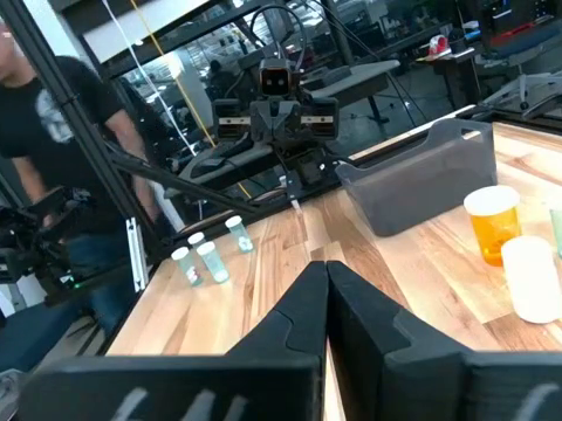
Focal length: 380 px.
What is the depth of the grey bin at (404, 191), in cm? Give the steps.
Real size ≈ 18.4 cm
Edges: (355, 204), (493, 144)
Size in pixels = √((493 − 355)² + (204 − 144)²) = 150 px
Depth = focal length × real size ÷ size in pixels = 380 × 18.4 ÷ 150 = 46.6 cm
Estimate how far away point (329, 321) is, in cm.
8.8
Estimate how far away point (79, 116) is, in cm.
67.9
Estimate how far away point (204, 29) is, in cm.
331.3
